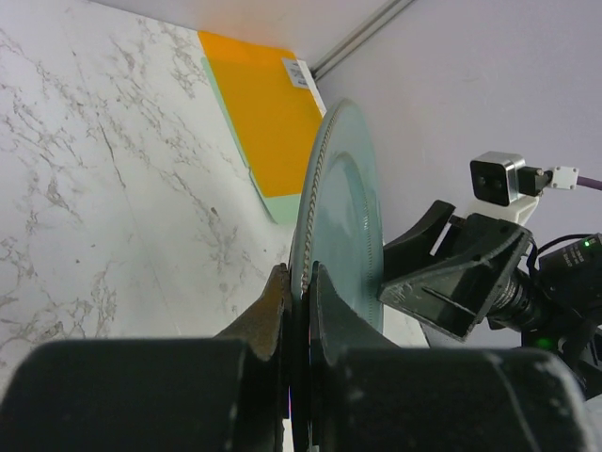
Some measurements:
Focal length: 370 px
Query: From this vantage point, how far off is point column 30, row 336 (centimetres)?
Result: Point column 30, row 336 appears at a camera distance of 31.8 centimetres.
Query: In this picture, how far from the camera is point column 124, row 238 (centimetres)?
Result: Measured from the camera, point column 124, row 238 is 40.7 centimetres away.
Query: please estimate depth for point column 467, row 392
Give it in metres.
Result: In camera coordinates, point column 467, row 392 has a depth of 0.031 metres.
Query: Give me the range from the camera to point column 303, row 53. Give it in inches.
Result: In camera coordinates, point column 303, row 53 has a depth of 32.2 inches.
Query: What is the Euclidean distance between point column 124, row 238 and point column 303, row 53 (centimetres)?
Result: The straight-line distance between point column 124, row 238 and point column 303, row 53 is 60.5 centimetres.
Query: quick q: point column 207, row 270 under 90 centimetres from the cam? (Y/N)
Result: Y
